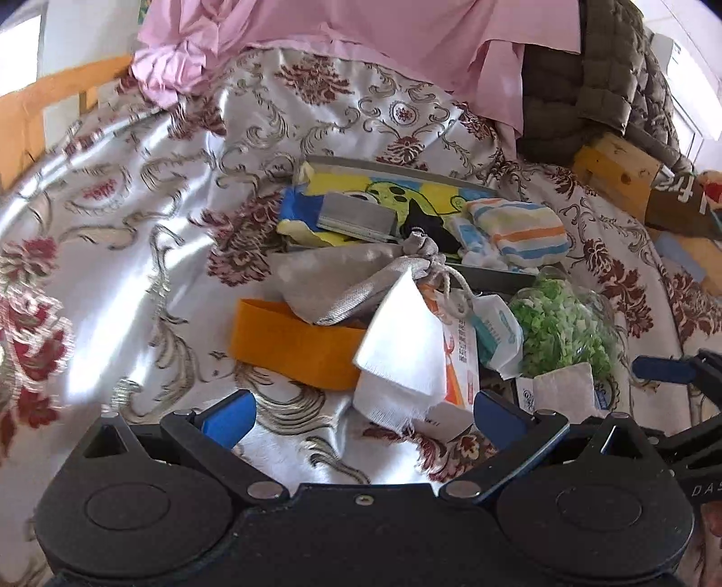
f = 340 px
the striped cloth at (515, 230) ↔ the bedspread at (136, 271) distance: 40.0 cm
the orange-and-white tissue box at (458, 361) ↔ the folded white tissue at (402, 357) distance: 6.7 cm
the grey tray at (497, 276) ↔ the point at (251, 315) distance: 25.6 cm
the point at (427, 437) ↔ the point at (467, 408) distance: 4.1 cm
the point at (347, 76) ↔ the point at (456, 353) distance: 62.5 cm
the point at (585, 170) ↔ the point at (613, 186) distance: 10.3 cm
